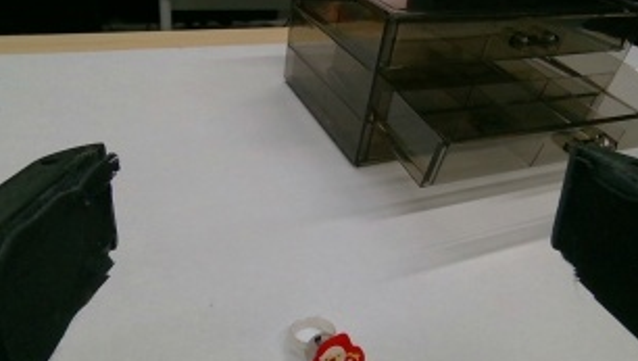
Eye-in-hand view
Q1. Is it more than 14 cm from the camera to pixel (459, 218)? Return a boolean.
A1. true

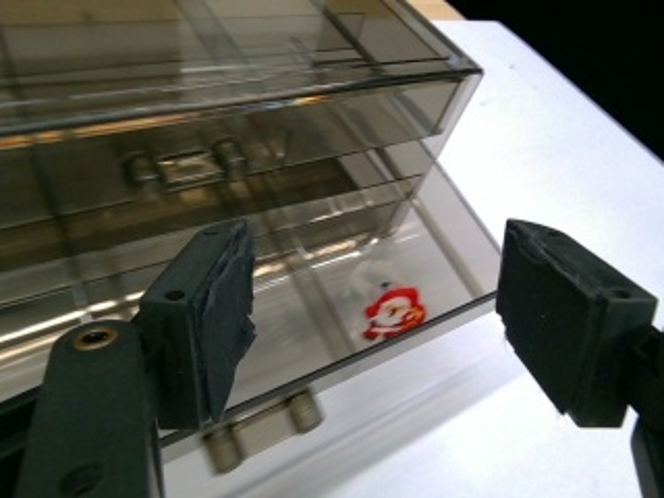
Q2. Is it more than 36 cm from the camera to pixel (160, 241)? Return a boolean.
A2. false

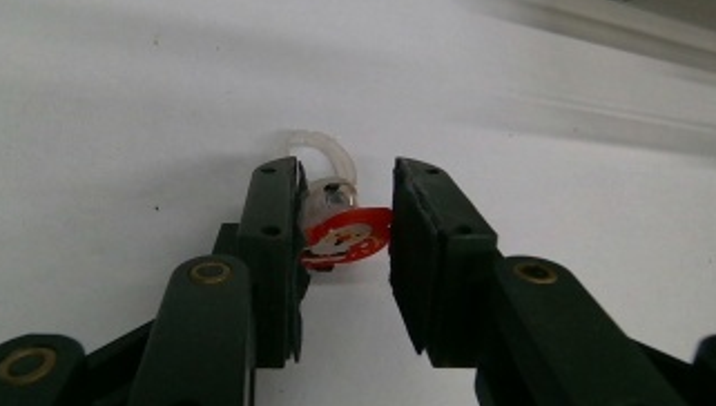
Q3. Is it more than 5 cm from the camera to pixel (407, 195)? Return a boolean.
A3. true

